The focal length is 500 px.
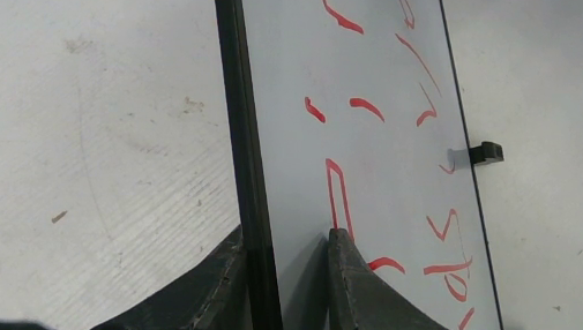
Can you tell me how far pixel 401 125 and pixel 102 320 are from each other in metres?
0.26

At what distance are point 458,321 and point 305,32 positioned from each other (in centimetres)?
18.0

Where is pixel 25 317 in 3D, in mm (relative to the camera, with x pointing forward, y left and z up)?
(351, 186, -108)

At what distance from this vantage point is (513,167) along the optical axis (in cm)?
40.3

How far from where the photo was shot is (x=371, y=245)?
0.18 m

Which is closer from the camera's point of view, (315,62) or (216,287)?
(216,287)

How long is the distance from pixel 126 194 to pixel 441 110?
0.23m

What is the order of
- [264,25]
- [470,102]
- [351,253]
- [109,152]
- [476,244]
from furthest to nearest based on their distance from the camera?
[470,102], [109,152], [476,244], [264,25], [351,253]

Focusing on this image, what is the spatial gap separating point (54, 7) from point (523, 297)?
1.406ft

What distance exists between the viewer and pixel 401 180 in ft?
0.73

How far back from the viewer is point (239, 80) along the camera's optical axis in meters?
0.13

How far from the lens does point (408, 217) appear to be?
22.2 centimetres

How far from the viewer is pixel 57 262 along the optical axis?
35.9cm

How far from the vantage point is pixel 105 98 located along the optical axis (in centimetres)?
38.0

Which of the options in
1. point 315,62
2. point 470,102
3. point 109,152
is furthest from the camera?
point 470,102

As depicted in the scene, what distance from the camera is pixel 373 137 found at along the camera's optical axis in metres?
0.20

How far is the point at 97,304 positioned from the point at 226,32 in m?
0.29

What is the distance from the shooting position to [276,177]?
0.13 metres

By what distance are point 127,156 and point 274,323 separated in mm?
289

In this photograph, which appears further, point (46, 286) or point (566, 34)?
point (566, 34)

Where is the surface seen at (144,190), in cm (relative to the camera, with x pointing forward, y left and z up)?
(37.3, 10.8, -1.9)

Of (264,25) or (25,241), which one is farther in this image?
(25,241)

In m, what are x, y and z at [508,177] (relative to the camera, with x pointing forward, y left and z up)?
(0.401, -0.178, -0.010)
